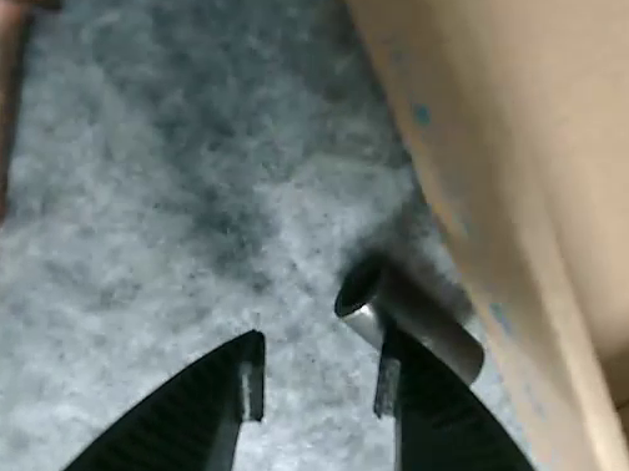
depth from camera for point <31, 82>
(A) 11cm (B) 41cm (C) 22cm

A

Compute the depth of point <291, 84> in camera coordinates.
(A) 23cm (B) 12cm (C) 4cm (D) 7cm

B

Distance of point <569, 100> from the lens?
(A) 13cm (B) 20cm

A

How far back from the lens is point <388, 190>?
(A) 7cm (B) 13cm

B

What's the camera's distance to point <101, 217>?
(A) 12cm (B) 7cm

A

